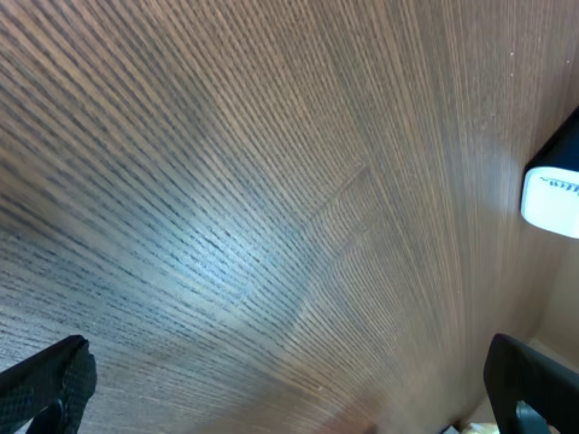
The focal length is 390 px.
### What's the z-distance of the surface at 28,289 from the camera? Answer in a sentence.
It's roughly 10.5 cm from the lens.

### What depth does the camera see the surface at 89,330 at? Tell me briefly.
Maybe 12.3 cm.

### So which is further, the surface at 87,59 or the surface at 361,175? Answer in a sentence.
The more distant is the surface at 361,175.

### Distance of the surface at 343,195 from the lens? Answer in a sentence.
It's roughly 17.3 cm from the lens.

### How far away does the surface at 455,279 sit from the point where this was shot? Tell me briefly.
Close to 32.6 cm.

### Depth estimate for the surface at 290,215, please. Tell me briefly.
Close to 15.8 cm.

### Straight-line distance, the surface at 89,330 to the surface at 290,215? Tell me briefly.
Best guess: 8.1 cm.

### How far do you reckon the surface at 28,289 is from the surface at 343,195? Tell me briefly.
Best guess: 12.0 cm.

